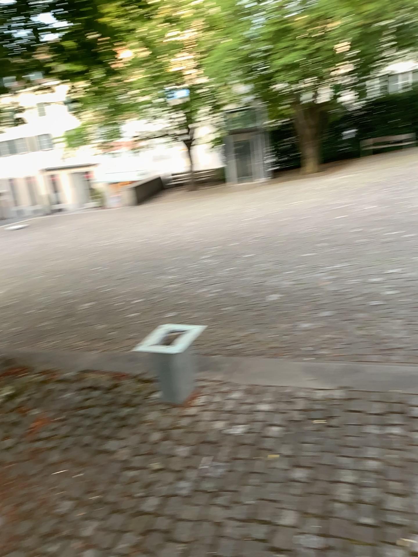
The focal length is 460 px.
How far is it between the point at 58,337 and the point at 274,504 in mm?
3378

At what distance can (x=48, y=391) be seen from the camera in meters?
3.12

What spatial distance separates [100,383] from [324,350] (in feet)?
5.59

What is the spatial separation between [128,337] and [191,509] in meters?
2.94

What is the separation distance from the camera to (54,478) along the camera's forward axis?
2355 mm

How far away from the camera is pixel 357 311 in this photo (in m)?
4.30

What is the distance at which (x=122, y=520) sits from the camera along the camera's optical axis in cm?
203

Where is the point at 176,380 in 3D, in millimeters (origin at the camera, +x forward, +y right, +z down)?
(2834, -205, 635)

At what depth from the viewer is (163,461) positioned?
2.36 m

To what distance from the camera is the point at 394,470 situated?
82.0 inches

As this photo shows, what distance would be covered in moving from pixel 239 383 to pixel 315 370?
520 mm

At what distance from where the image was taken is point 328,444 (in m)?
2.31

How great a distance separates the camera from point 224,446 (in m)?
2.42

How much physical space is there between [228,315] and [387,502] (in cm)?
300

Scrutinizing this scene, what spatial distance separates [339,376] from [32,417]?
1.93m

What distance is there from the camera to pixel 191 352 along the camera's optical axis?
288cm

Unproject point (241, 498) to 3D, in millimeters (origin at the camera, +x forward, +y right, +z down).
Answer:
(2047, 140, 978)

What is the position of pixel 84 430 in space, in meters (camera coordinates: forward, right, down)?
(2.69, -0.73, 0.89)
